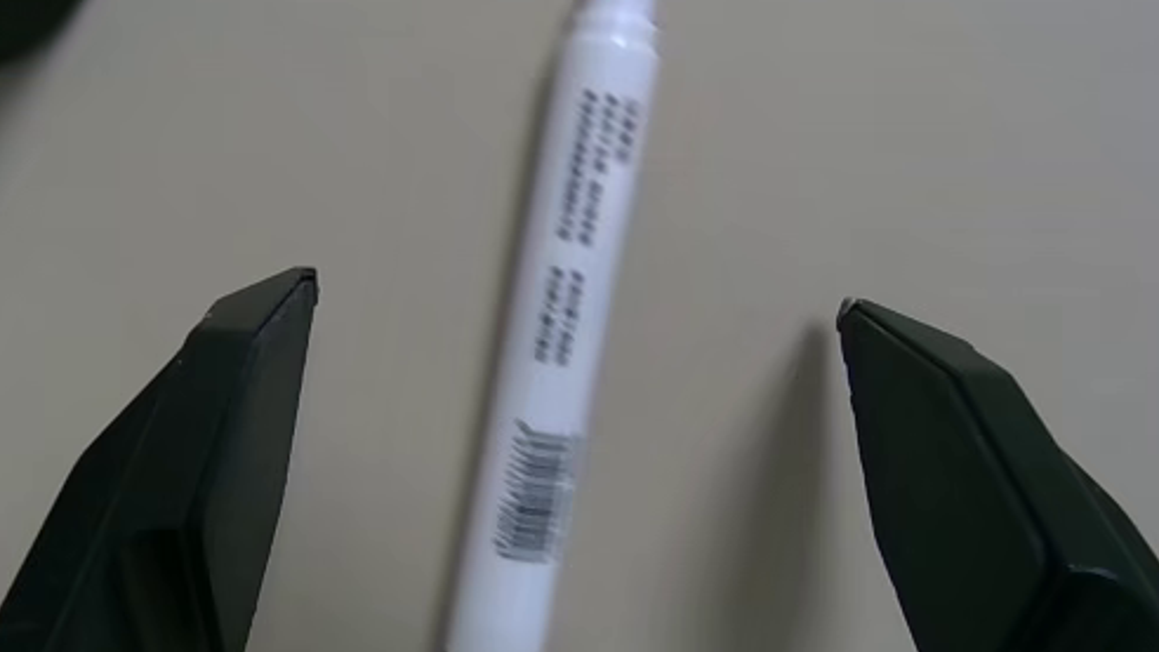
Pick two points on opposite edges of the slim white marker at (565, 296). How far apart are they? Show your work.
Real span ≈ 1.5 cm
Edges: (509, 286), (608, 305)
Span in the image = sqrt((608 - 509)^2 + (305 - 286)^2) = 101 px
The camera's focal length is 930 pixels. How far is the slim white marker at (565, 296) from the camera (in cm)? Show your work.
Depth = focal length * real span / span in the image = 930 * 1.5 / 101 = 13.8 cm
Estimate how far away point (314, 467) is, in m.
0.147
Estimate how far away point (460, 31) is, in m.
0.137
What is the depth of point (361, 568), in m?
0.148
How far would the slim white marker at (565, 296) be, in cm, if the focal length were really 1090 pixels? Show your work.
Depth = focal length * real span / span in the image = 1090 * 1.5 / 101 = 16.2 cm
